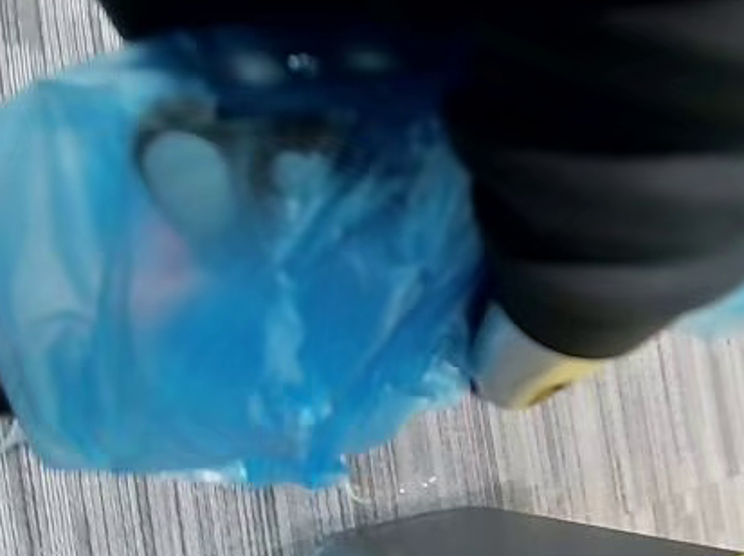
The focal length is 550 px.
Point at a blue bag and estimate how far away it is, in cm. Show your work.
Location: (218, 240)
Edges: (212, 467), (227, 30)
Apparent span = sqrt((227 - 212)**2 + (467 - 30)**2) = 437 px
Real span ~ 6.3 cm
Distance = focal length * real span / apparent span = 550 * 6.3 / 437 = 7.9 cm
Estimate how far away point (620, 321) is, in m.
0.071
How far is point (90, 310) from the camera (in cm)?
7.9
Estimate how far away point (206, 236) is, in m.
0.078
